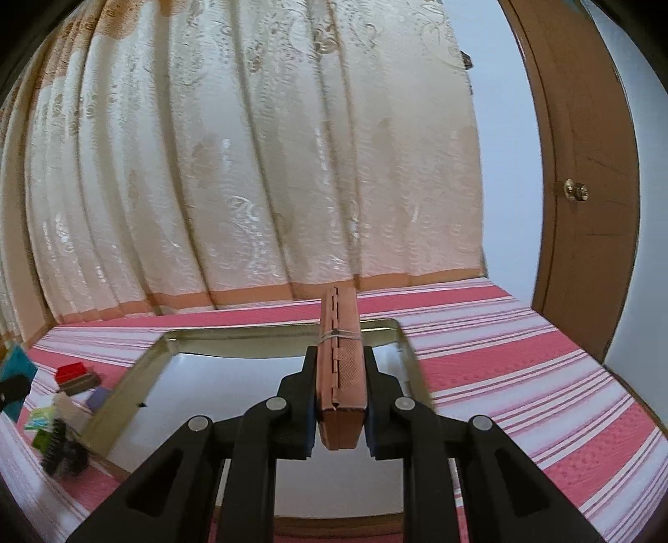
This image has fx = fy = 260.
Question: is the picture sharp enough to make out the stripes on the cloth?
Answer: yes, the stripes on the cloth are clear and easy to make out.

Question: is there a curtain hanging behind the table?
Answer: yes, there's a curtain hanging behind it.

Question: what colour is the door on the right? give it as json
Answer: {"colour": "brown"}

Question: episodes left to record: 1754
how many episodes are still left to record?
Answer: there are 1754 episodes left to record.

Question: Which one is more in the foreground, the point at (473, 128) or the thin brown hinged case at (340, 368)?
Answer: the thin brown hinged case at (340, 368)

